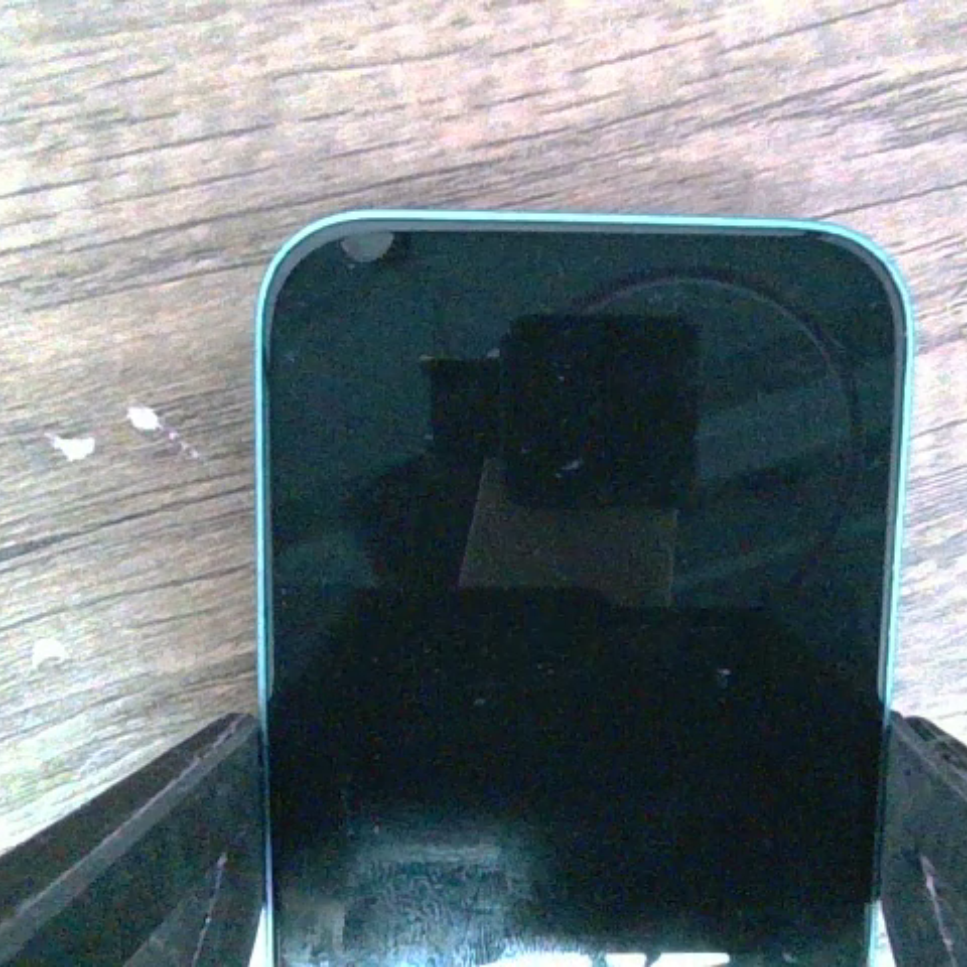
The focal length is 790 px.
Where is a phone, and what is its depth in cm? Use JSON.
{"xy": [579, 454], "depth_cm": 8.3}
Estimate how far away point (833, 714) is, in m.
0.086
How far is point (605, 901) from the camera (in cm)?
8.6
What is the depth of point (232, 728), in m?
0.088
